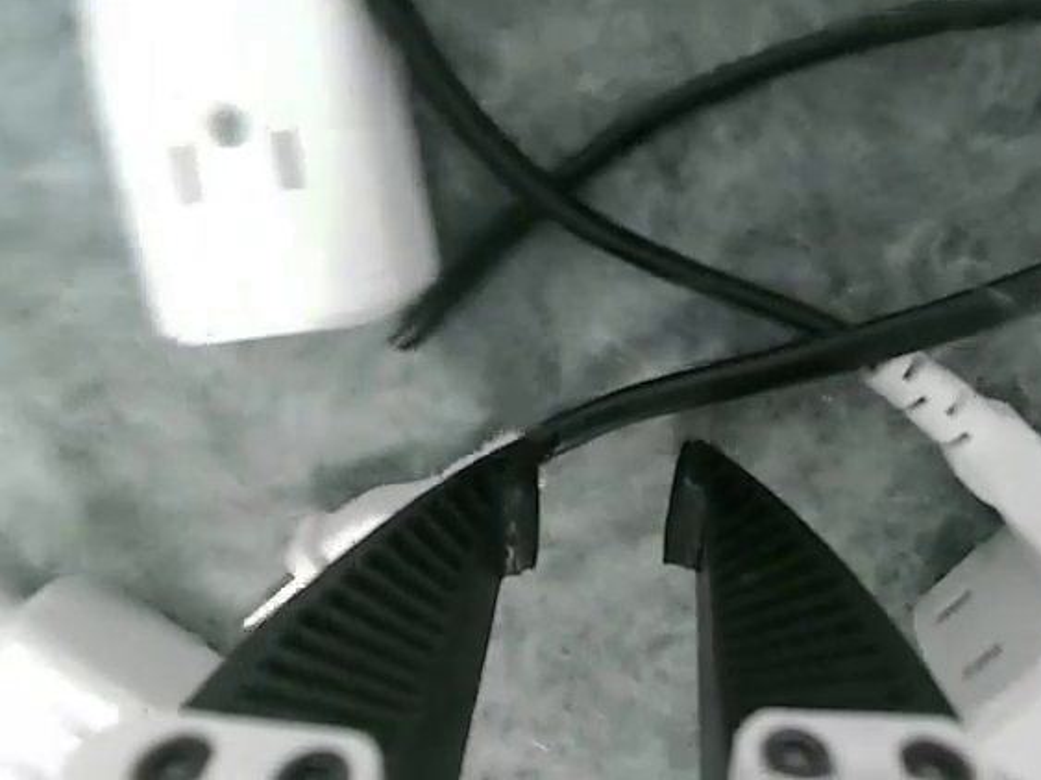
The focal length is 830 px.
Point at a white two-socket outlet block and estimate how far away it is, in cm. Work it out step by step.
Position in the image: (252, 113)
Endpoints: (105, 139), (402, 79)
Apparent size = √((402 - 105)² + (139 - 79)²) = 303 px
True size ≈ 3.4 cm
Depth = focal length · true size / apparent size = 830 · 3.4 / 303 = 9.3 cm
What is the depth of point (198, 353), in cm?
12.7
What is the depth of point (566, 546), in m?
0.14
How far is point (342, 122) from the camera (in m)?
0.09
